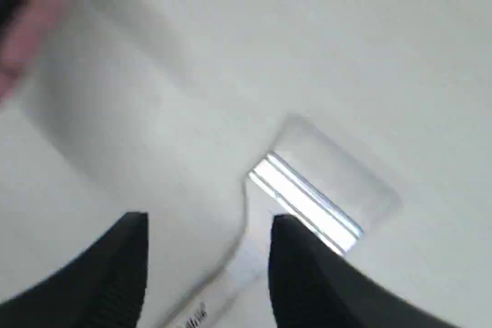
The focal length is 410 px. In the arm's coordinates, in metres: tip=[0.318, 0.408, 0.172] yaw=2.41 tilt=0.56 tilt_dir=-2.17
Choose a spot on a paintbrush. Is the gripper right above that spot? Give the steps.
Paintbrush: at (305, 200)
Spot straight below the gripper: (223, 234)
Offset right in the image ≈ 0.062 m
Offset up in the image ≈ 0.028 m
Image right, in the arm's axes = (cos(yaw), sin(yaw)) = (cos(2.41), sin(2.41)) = (-0.744, 0.668)
Image up, in the arm's axes = (-sin(yaw), cos(yaw)) = (-0.668, -0.744)
Move = offset right * image right + offset up * image up = 0.062 * (-0.744, 0.668) + 0.028 * (-0.668, -0.744) = (-0.065, 0.021) m
Goal = tip + move = (0.318, 0.408) + (-0.065, 0.021) = (0.253, 0.429) m
Distance to move = sqrt((-0.065)^2 + 0.021^2) = 0.068 m
Lined up (within 0.02 m)? 0.068 >= 0.02, so no
